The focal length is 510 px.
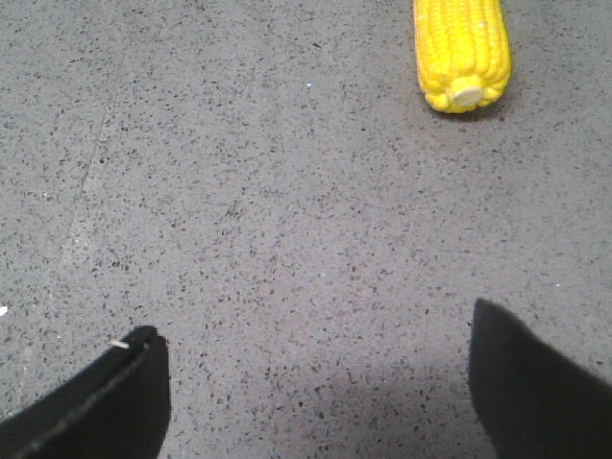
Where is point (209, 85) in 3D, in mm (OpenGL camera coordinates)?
(-60, 90, -319)

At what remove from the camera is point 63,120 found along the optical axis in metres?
0.306

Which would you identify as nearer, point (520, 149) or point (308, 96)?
point (520, 149)

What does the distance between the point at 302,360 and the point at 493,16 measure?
21.1cm

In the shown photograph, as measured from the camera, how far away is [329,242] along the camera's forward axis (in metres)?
0.268

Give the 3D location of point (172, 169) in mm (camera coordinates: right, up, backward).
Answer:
(-75, 34, -290)

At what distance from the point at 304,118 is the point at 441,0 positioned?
102 mm

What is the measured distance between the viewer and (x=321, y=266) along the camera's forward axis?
0.262m

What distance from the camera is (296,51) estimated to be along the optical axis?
0.332 metres

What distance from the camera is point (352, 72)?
1.060 feet

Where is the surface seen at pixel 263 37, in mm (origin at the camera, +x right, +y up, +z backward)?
(-28, 127, -338)

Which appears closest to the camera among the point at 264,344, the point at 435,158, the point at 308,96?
the point at 264,344

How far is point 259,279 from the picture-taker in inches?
10.20

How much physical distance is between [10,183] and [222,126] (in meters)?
0.119

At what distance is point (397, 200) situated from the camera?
279 millimetres

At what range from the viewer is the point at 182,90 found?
1.041 feet

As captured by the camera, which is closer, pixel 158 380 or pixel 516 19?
pixel 158 380

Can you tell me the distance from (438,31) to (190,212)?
169 mm

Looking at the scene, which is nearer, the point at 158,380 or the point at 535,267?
the point at 158,380

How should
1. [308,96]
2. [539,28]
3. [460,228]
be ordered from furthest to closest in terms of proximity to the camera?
[539,28] > [308,96] > [460,228]

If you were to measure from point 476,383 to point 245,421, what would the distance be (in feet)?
0.458

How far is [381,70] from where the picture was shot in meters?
0.324

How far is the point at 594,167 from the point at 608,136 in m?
0.026
